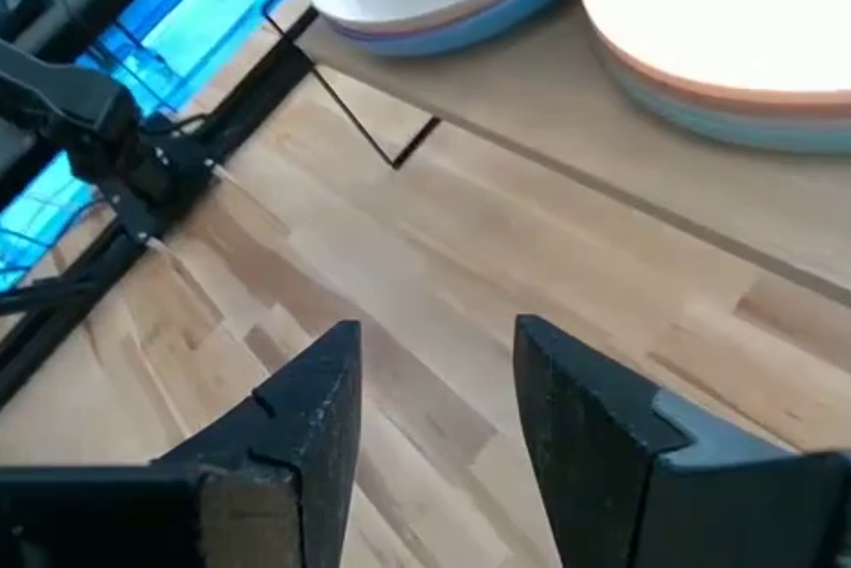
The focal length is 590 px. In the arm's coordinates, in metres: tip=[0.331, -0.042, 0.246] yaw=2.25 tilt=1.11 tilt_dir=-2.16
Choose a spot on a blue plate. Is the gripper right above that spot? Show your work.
Blue plate: at (523, 4)
Where the gripper would land: (680, 564)
Error right in the picture ~ 0.021 m (as if seen from straight overhead; perspective puts the point's pixel left of the landing spot)
Error up in the picture ~ 0.216 m
Picture right, in the arm's axes = (cos(yaw), sin(yaw)) = (cos(2.25), sin(2.25)) = (-0.628, 0.778)
Picture up, in the arm's axes = (-sin(yaw), cos(yaw)) = (-0.778, -0.628)
Move = error right * picture right + error up * picture up = 0.021 * (-0.628, 0.778) + 0.216 * (-0.778, -0.628) = (-0.181, -0.119) m
New position = tip + move = (0.331, -0.042) + (-0.181, -0.119) = (0.150, -0.161) m
Distance to move = sqrt((-0.181)**2 + (-0.119)**2) = 0.217 m
Lined up (within 0.02 m)? 0.217 >= 0.02, so no
